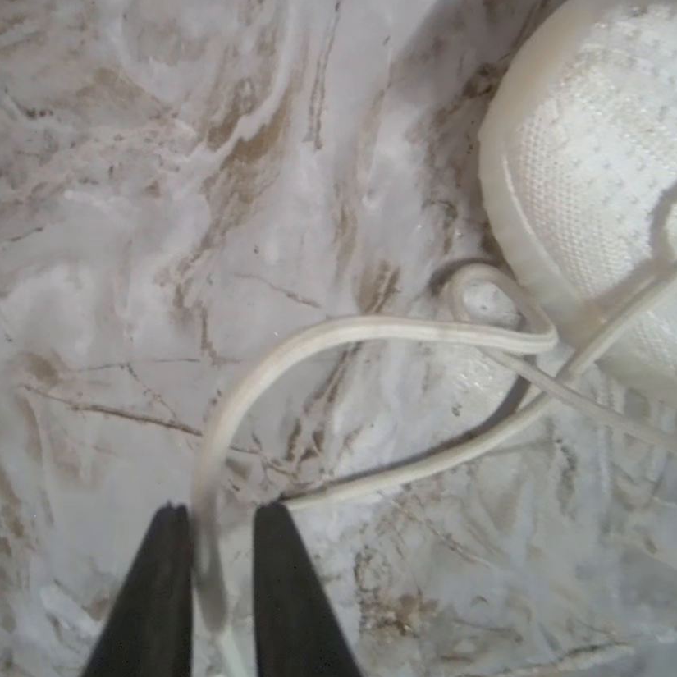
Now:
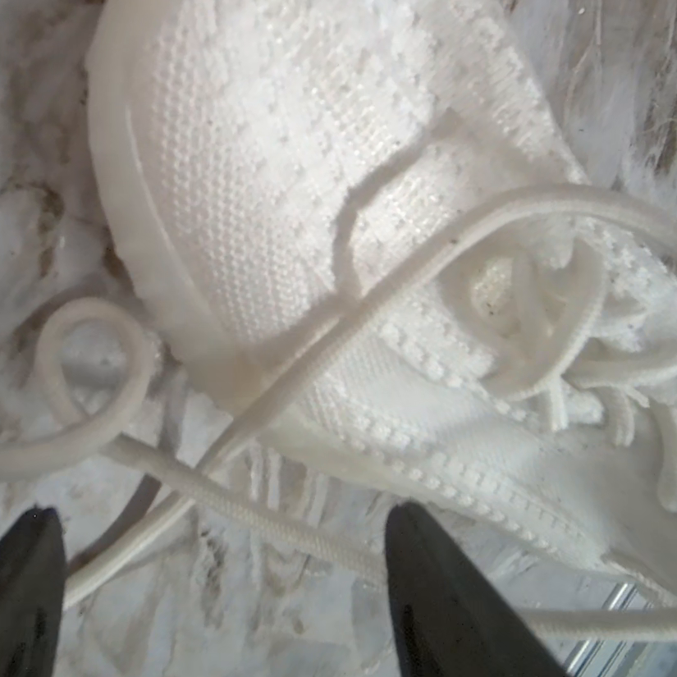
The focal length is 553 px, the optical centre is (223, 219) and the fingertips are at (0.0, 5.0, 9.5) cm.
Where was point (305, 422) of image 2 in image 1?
[637, 352]
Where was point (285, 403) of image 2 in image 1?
[617, 330]
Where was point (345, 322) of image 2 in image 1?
[661, 278]
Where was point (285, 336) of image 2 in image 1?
[615, 288]
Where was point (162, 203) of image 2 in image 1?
[526, 208]
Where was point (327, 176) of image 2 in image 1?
[643, 184]
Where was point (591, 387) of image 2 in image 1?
out of view
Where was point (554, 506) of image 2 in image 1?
out of view
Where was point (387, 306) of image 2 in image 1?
out of view
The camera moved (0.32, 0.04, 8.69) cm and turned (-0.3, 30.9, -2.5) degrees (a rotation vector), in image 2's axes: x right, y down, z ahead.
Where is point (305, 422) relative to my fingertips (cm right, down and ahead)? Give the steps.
In image 1: (637, 352)
Lens distortion: small
Corrected for the turn = (637, 352) rotated by (0.3, -30.9, 2.5) degrees = (276, 332)
Shift in y = 332 - 422 = -90 px
Pixels from centre = 332 - 219 = 113 px
Depth = (focal length * move down - pixels from centre * move ahead) / shift = (553 * 0.04 - 113 * 8.69) / (-90) = (22.12 - 981.97) / (-90) = -959.85 / (-90) = 10.7 cm
Right of the camera ~ 1.6 cm
Down from the camera ~ 3.7 cm
From the fingertips = (right, down, depth) - fingertips = (1.6, 3.7, 10.7) - (0.0, 5.0, 9.5) = (1.6, -1.3, 1.2) cm
Is that point where the fingertips would close? no
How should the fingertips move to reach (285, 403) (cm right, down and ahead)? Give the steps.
In image 1: (617, 330)
Lens distortion: small
Corrected for the turn = (617, 330) rotated by (0.3, -30.9, 2.5) degrees = (263, 315)
Shift in y = 315 - 403 = -88 px
Pixels from centre = 315 - 219 = 96 px
Depth = (focal length * move down - pixels from centre * move ahead) / shift = (553 * 0.04 - 96 * 8.69) / (-88) = (22.12 - 834.24) / (-88) = -812.12 / (-88) = 9.2 cm
Right of the camera ~ 1.0 cm
Down from the camera ~ 2.9 cm
From the fingertips = (right, down, depth) - fingertips = (1.0, 2.9, 9.2) - (0.0, 5.0, 9.5) = (1.0, -2.1, -0.3) cm
Is that point where the fingertips would close? no
